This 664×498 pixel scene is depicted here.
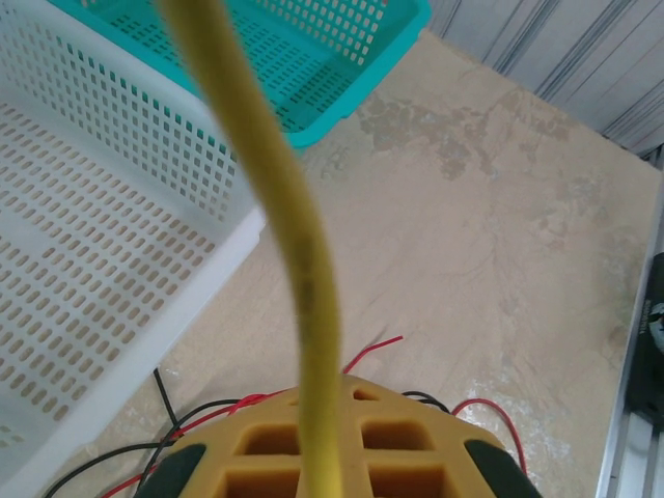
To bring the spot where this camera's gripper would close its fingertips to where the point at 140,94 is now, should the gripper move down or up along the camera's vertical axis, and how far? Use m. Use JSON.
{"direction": "up", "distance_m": 0.149}

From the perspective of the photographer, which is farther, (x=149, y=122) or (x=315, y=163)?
(x=315, y=163)

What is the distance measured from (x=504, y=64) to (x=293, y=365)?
21.88 inches

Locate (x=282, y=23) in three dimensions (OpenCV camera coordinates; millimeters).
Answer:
(-55, -273, 492)

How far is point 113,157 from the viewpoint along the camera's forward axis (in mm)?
362

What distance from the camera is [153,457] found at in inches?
10.70

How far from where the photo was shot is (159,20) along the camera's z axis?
462mm

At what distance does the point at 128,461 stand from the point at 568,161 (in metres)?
0.558

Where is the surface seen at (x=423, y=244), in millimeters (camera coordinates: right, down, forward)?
(96, -2, 405)

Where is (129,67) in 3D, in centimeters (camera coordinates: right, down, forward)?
(-14.5, -13.1, 29.3)

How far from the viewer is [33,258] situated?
314 millimetres

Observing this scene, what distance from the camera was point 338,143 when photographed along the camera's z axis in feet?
1.441

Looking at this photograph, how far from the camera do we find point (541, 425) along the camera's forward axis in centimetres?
34.7

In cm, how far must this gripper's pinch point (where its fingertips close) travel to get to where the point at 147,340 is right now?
15.4

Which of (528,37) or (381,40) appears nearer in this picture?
(381,40)

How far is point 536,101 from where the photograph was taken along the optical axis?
0.546 meters

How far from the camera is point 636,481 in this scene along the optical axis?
1.126 feet

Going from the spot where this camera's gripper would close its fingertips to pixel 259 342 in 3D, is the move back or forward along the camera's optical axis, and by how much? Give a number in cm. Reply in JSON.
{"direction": "forward", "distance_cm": 23.6}

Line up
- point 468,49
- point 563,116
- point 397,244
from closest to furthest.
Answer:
point 397,244 → point 563,116 → point 468,49

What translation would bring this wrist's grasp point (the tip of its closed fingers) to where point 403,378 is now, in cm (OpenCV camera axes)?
(6.3, 7.7, 24.8)

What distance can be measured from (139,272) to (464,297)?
292 millimetres

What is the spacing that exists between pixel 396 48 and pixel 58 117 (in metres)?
0.316

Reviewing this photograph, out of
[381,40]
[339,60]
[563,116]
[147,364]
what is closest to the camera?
[147,364]

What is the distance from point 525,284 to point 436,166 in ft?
0.518

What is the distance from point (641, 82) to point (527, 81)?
0.464 ft

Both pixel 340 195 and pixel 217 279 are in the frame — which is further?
pixel 340 195

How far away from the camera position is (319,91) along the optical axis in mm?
462
